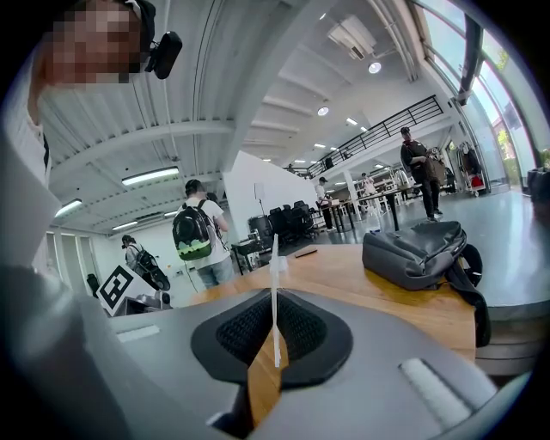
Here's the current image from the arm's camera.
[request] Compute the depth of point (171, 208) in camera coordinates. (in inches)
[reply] 150.4
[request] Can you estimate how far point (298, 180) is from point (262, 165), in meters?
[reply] 1.395
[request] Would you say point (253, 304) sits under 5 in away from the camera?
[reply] yep
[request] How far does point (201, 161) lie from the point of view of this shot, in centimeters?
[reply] 263.4
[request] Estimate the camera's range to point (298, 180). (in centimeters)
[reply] 441.8
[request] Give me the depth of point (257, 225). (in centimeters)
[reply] 329.6
